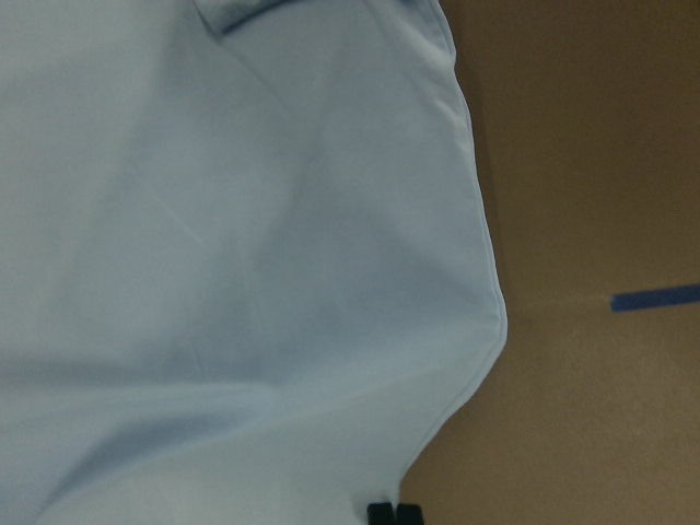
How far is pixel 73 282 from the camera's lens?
0.332 m

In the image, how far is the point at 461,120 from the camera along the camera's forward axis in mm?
267

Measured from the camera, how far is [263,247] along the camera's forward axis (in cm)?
30.3

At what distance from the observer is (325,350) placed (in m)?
0.294

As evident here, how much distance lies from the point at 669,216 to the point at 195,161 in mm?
260

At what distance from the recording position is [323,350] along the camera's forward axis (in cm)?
29.4

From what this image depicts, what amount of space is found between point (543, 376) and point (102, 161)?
0.956ft

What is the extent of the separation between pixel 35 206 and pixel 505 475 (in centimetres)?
33.9

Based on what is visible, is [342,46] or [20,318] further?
[20,318]

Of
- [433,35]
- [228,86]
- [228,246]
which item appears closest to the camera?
[433,35]

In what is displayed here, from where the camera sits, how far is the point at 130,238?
12.51 inches

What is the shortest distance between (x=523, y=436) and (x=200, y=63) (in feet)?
0.928

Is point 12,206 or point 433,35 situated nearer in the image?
point 433,35

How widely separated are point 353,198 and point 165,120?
0.121 m

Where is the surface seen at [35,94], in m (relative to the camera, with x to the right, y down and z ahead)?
(-0.195, -0.103, 0.312)

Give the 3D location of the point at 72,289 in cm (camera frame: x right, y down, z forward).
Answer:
(-18.3, 1.9, 33.3)

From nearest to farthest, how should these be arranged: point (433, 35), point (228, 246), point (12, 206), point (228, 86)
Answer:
point (433, 35) → point (228, 86) → point (228, 246) → point (12, 206)

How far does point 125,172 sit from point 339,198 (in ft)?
0.442

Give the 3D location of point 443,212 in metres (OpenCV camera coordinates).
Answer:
(0.050, -0.026, 0.277)

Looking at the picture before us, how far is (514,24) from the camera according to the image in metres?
0.254

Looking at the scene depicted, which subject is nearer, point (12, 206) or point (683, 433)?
point (683, 433)

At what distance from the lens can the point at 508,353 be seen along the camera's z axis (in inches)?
11.28

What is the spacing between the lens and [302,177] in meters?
0.289
